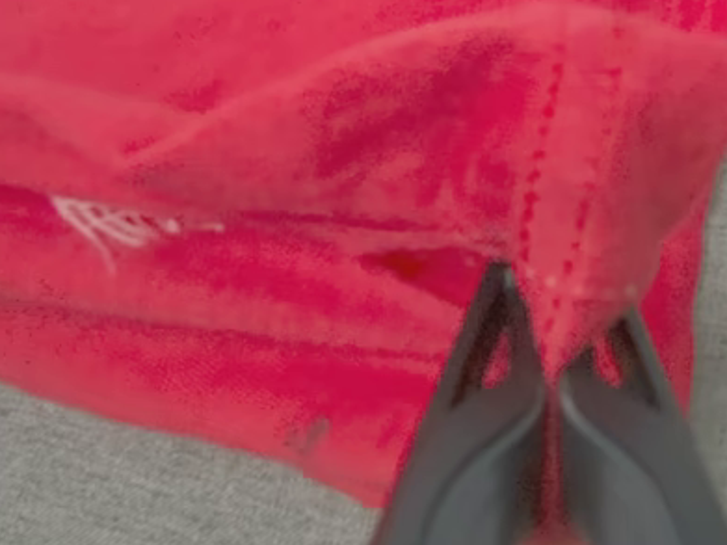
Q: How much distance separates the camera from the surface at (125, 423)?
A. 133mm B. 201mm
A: B
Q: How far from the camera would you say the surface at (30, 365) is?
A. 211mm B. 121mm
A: A
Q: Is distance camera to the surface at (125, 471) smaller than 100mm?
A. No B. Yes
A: A
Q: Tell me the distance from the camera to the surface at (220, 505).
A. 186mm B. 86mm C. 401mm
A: A
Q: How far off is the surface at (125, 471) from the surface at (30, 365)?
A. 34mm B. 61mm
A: A
